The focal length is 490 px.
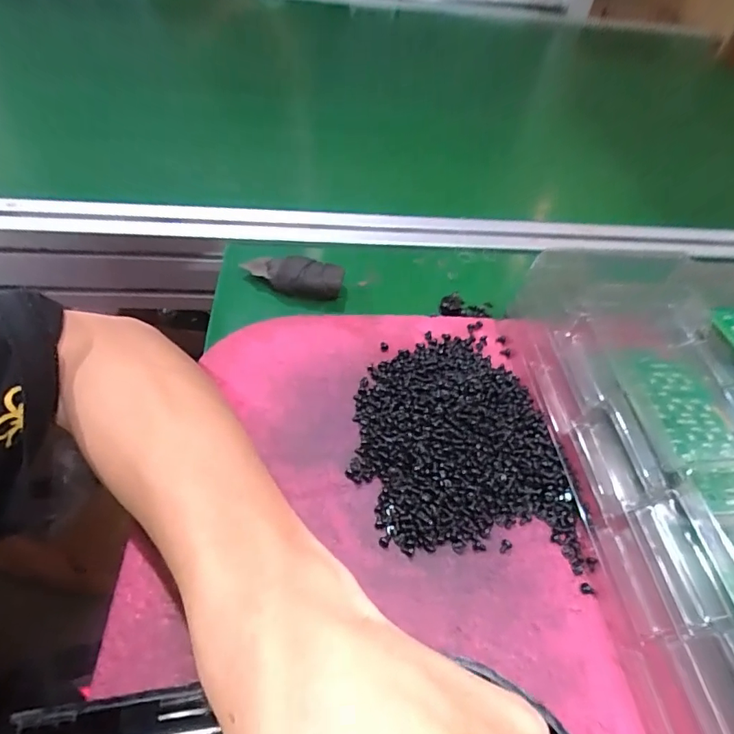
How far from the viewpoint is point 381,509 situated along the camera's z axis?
0.817 ft

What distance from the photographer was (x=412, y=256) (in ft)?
1.264

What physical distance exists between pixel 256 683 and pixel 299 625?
0.017 m

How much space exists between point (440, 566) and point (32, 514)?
75.6 cm

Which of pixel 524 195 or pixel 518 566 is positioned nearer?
pixel 518 566

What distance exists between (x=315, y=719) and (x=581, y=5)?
0.981 m

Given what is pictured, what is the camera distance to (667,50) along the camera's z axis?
857 millimetres

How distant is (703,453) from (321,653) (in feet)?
0.706

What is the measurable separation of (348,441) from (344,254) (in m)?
0.164

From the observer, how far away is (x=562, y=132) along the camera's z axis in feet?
3.155

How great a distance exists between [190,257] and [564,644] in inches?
14.46

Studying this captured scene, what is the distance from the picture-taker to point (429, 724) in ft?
0.405

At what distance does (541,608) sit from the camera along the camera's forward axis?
22.9 cm

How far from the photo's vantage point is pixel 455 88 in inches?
29.33

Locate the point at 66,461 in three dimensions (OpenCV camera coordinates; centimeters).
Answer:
(-47.7, 15.0, 78.4)

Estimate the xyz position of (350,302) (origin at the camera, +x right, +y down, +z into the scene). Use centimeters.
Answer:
(-1.2, -4.8, 36.4)

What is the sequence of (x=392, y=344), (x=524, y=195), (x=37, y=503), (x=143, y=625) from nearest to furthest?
1. (x=143, y=625)
2. (x=392, y=344)
3. (x=37, y=503)
4. (x=524, y=195)

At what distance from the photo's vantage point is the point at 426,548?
0.790 ft

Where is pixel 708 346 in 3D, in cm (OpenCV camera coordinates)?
(19.9, -1.2, 28.7)

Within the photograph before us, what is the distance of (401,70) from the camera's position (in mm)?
563

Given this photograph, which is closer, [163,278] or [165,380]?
[165,380]

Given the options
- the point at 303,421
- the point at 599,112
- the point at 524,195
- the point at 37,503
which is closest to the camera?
the point at 303,421
